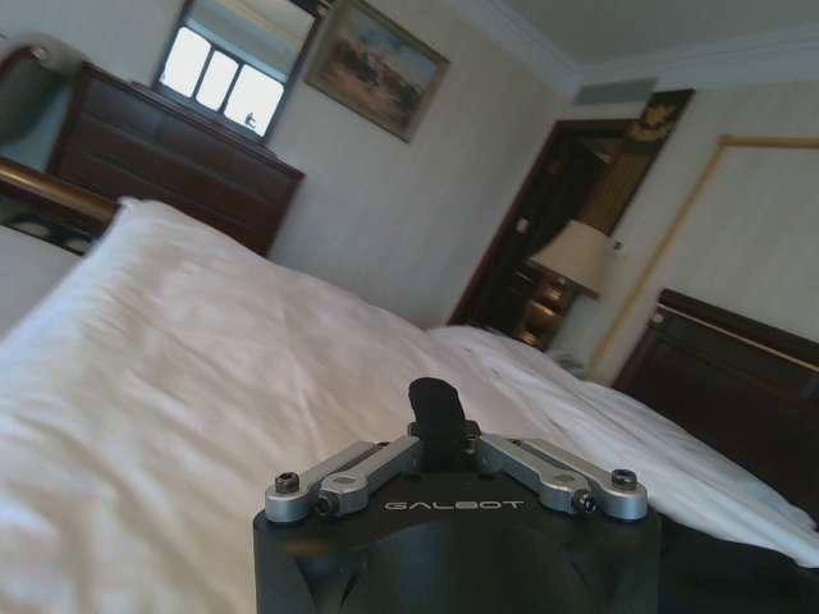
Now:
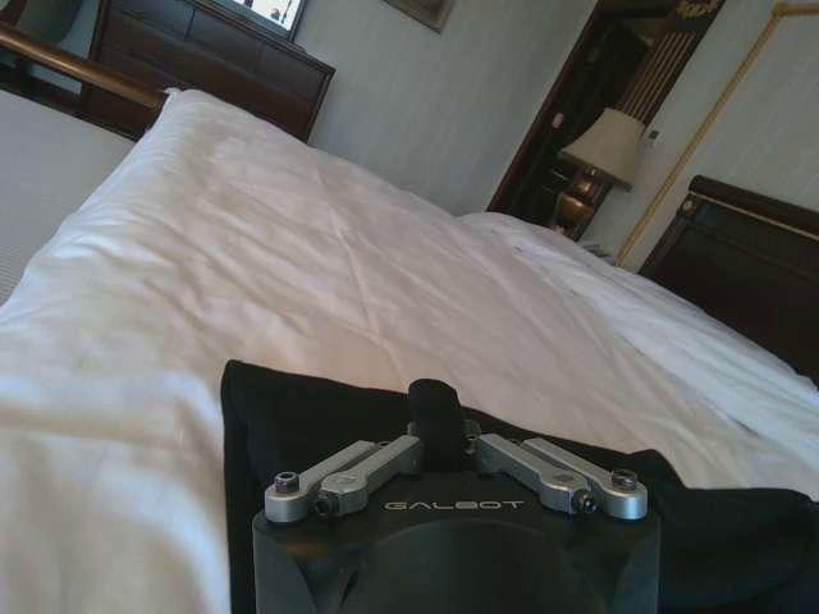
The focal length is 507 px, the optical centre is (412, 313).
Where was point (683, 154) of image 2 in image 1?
[647, 266]
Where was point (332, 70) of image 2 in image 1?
[301, 175]
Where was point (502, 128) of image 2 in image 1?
[468, 232]
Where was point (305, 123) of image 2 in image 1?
[273, 224]
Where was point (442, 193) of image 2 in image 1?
[409, 293]
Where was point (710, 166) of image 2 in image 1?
[675, 280]
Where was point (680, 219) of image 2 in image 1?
[650, 330]
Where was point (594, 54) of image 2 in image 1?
[554, 167]
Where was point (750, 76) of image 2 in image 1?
[704, 197]
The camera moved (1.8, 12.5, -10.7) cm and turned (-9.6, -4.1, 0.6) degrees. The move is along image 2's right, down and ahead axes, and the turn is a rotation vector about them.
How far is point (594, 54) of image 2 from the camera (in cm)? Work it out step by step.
In image 1: (554, 167)
Lens distortion: small
Corrected for the turn = (554, 167) rotated by (9.6, 4.1, -0.6) degrees = (603, 63)
Parallax in x = 603 - 594 = 9 px, too small to triangulate
Estimated depth ~ 353.4 cm
